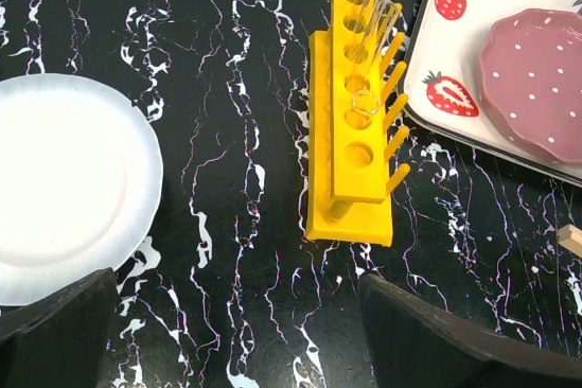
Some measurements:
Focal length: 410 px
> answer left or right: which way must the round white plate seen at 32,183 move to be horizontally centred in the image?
right
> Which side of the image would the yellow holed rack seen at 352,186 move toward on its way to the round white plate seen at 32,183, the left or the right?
left
